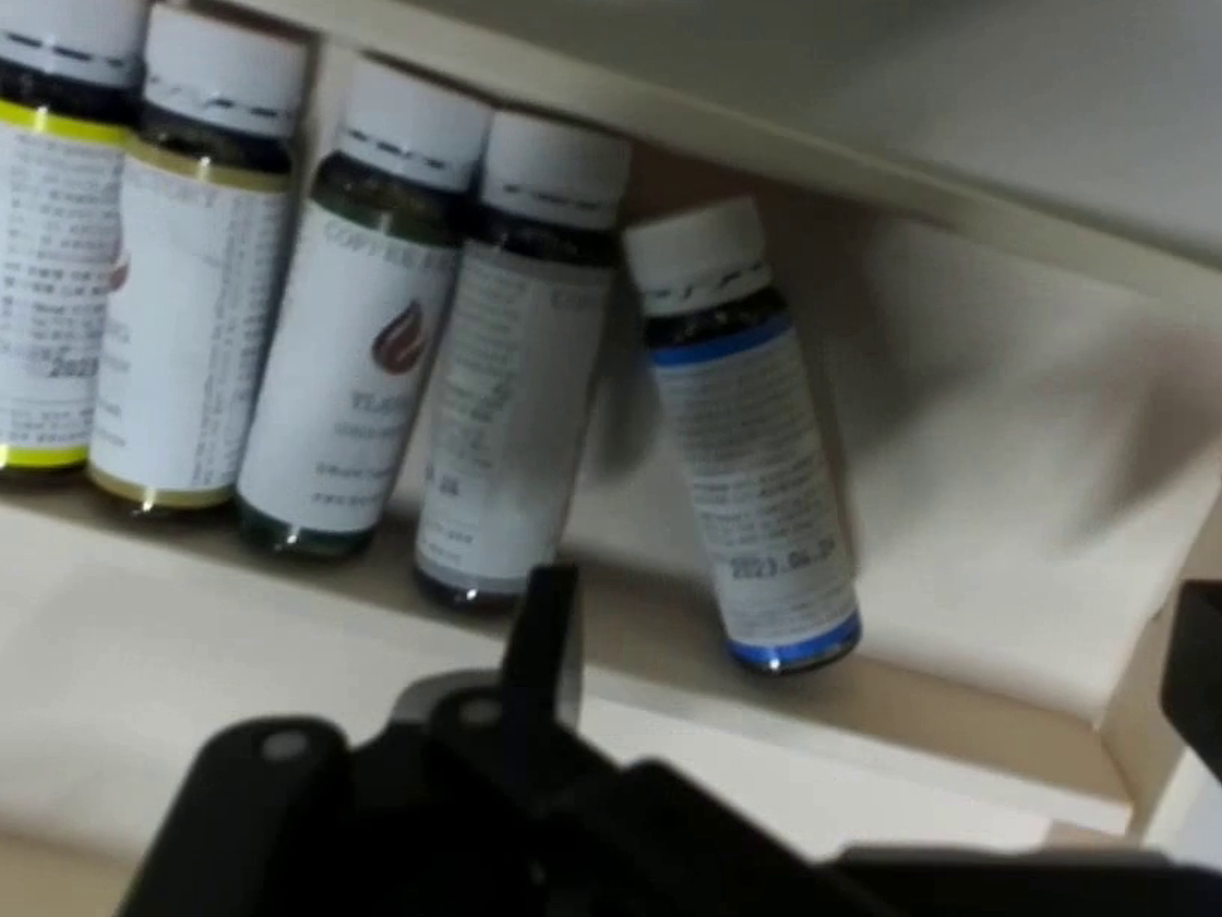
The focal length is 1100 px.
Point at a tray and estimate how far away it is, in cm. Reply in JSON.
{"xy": [1016, 454], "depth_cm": 19.4}
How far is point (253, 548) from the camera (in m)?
0.18
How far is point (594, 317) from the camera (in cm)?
17.1
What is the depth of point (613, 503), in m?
0.20
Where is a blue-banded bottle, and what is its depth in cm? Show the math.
Pixel: (753, 454)
Edge pixels: (688, 211), (809, 668)
Apparent size = sqrt((809 - 688)^2 + (668 - 211)^2) = 473 px
Actual size ≈ 7.6 cm
Depth = focal length * actual size / apparent size = 1100 * 7.6 / 473 = 17.7 cm
